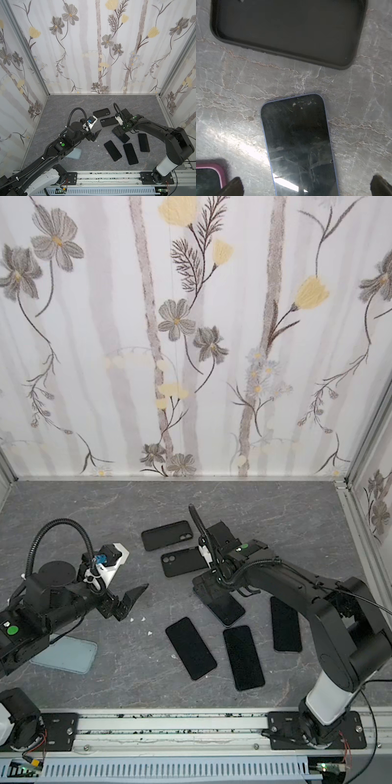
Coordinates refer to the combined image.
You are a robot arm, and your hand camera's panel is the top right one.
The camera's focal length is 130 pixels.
what is distance of the blue-edged phone located at (297, 140) to the camera
Report lengths in cm. Leave out the unit. 14.5
